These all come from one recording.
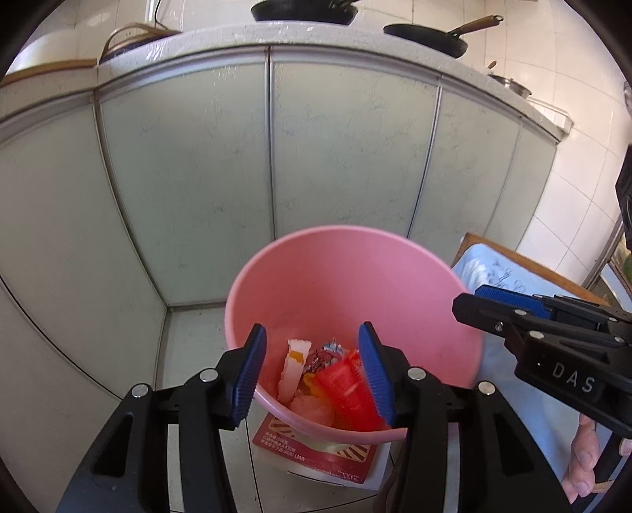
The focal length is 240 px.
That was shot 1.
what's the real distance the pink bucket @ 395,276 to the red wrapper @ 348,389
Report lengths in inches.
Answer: 5.6
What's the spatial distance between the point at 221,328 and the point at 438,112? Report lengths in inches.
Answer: 33.5
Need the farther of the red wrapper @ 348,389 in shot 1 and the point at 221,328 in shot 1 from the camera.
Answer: point at 221,328 in shot 1
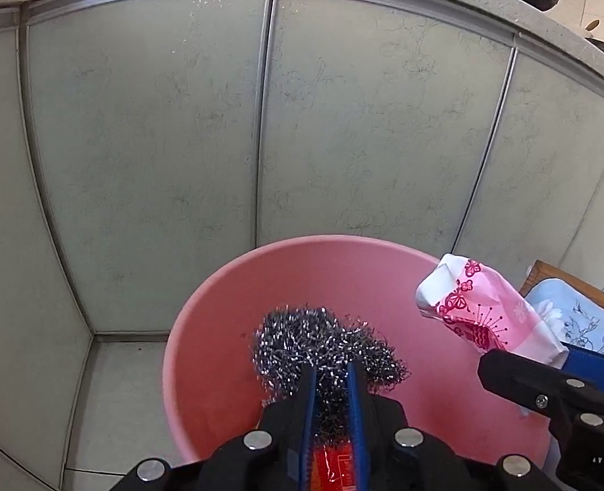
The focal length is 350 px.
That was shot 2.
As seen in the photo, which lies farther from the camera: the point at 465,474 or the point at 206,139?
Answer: point at 206,139
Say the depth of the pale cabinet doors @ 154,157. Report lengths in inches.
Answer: 19.2
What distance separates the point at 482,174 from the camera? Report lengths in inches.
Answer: 22.8
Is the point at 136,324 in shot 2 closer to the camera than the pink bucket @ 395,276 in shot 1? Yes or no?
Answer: No
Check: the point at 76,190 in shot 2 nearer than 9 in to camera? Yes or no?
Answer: No
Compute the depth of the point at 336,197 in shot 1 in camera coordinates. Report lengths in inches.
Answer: 22.5
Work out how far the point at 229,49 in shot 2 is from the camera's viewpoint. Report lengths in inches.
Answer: 16.4
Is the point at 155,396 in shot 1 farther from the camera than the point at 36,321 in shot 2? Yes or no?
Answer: No
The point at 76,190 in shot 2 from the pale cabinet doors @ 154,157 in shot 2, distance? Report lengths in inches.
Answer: 6.0
